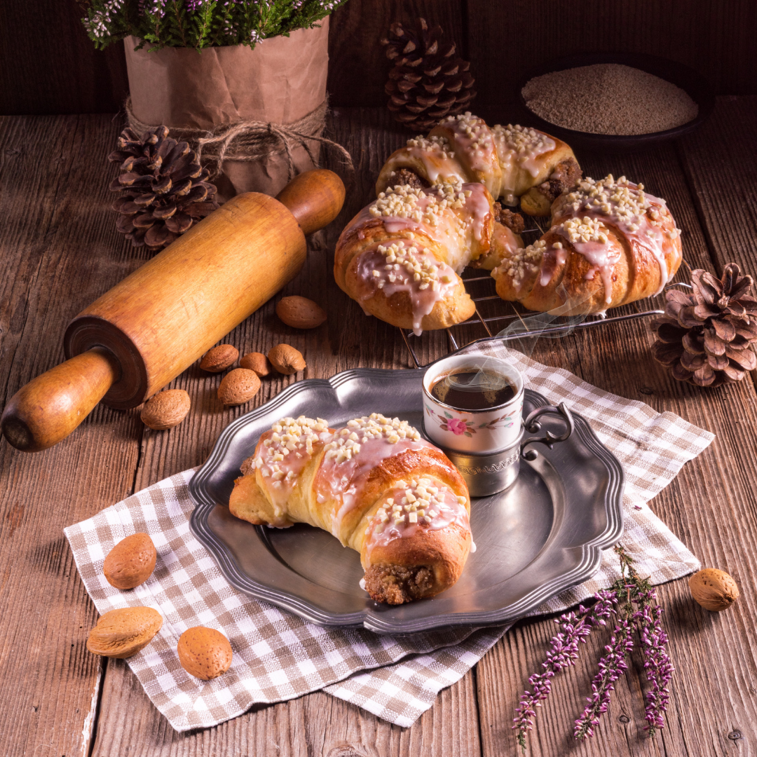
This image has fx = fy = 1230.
At what distance from the camera does the pewter serving plate appear? (Unit: cm) Reply in plain English.
Approximately 73cm.

Q: distance between the heather sprig at x=612, y=664 and the glazed croissant at x=365, y=500? (Unit: cm) Reply in plain English.
16cm

Estimate how far the brown paper wrapping at x=235, y=95 lies from the jute string at x=252, y=140 in the physical scene. (Unit: cm) Reply in plain English.
About 4cm.

